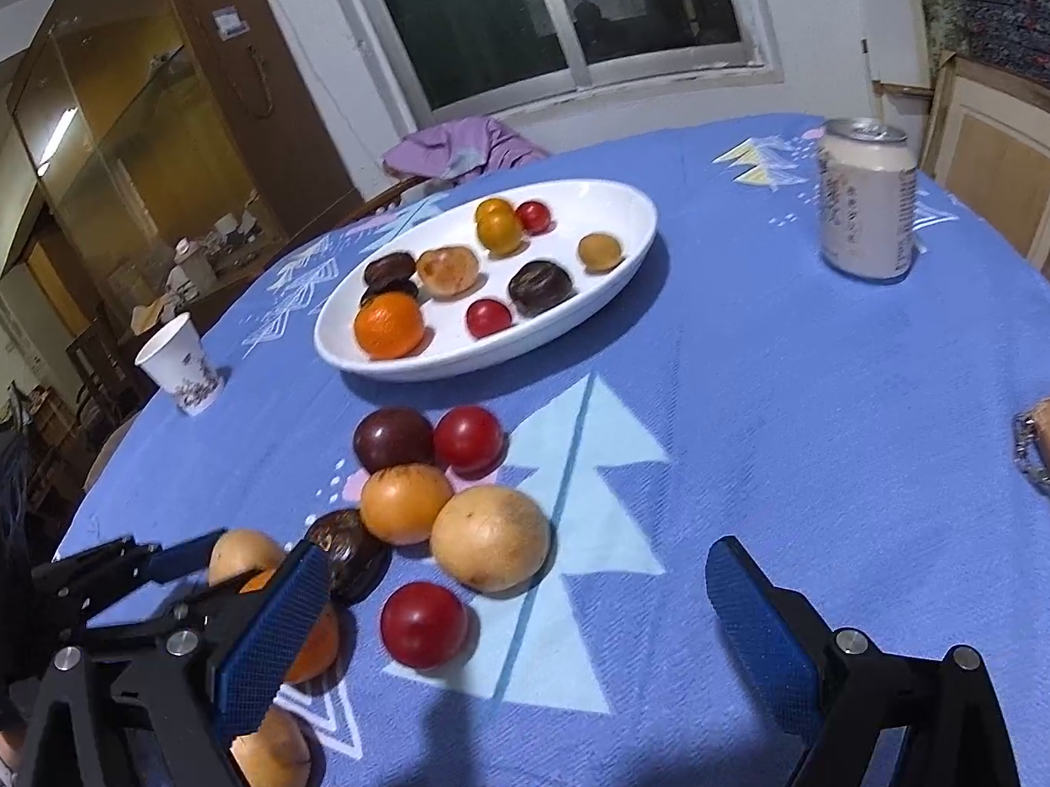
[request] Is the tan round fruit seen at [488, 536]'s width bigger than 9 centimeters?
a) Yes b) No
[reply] b
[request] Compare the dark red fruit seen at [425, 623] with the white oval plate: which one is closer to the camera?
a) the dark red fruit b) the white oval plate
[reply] a
